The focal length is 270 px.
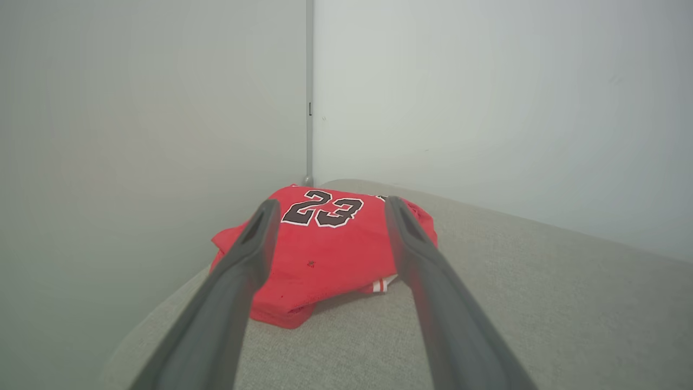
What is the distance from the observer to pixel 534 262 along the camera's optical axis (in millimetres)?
337

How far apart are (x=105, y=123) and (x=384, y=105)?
0.553m

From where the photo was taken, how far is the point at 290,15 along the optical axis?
602 mm

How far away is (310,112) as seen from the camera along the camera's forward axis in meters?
0.766

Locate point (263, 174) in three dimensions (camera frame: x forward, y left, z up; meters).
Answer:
(0.658, 0.199, 0.032)

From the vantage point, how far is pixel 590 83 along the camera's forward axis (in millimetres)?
486

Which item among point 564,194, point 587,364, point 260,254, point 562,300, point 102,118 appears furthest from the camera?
point 564,194

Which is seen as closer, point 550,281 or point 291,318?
point 291,318

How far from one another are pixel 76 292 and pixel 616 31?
0.975m

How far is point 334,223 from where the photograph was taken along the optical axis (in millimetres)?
333

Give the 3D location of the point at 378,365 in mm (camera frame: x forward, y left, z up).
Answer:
(222, -29, -152)

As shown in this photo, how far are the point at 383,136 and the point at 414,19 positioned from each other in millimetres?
276

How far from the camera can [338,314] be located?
263 mm

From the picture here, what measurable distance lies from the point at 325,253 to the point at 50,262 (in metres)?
0.361

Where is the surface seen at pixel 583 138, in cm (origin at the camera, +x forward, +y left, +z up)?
(52.0, -48.8, 9.9)

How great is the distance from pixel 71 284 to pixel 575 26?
925mm

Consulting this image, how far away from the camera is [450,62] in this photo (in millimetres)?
581

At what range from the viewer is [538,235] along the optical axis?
39.9 centimetres

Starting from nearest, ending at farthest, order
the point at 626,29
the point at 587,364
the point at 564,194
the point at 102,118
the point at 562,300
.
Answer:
1. the point at 587,364
2. the point at 562,300
3. the point at 102,118
4. the point at 626,29
5. the point at 564,194

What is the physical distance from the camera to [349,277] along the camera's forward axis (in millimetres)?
267

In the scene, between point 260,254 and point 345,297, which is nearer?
point 260,254

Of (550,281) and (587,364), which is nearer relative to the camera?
(587,364)

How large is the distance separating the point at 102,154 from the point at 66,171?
0.150 ft
